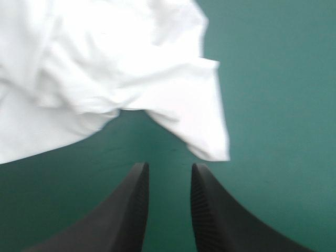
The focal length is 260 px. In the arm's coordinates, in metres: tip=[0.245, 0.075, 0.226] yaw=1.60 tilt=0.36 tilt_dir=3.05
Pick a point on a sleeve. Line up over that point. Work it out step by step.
Sleeve: pixel (205, 121)
Where the gripper would land: (162, 143)
Error right in the image ≈ 0.044 m
Error up in the image ≈ 0.024 m
Image right, in the arm's axes = (cos(yaw), sin(yaw)) = (cos(1.60), sin(1.60)) = (-0.029, 1.000)
Image up, in the arm's axes = (-sin(yaw), cos(yaw)) = (-1.000, -0.029)
Move = error right · image right + error up · image up = 0.044 · (-0.029, 1.000) + 0.024 · (-1.000, -0.029) = (-0.025, 0.043) m
Target = tip + move = (0.245, 0.075) + (-0.025, 0.043) = (0.220, 0.118) m
Length of the move = √((-0.025)² + 0.043²) = 0.050 m
Lined up before moving (within 0.02 m)? 0.050 ≥ 0.02, so no
